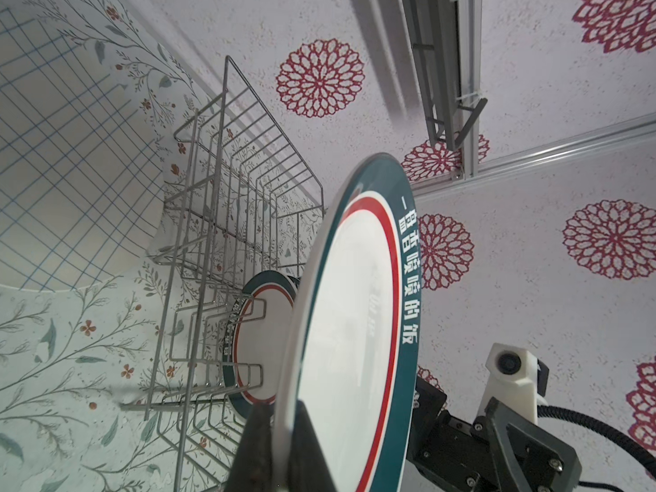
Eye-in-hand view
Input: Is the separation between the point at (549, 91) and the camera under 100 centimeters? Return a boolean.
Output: True
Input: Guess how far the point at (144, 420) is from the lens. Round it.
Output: 30 centimeters.
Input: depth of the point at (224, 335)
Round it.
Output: 44 centimeters.
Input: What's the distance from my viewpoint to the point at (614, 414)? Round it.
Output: 68 centimeters.
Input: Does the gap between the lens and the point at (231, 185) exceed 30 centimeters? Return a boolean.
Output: True
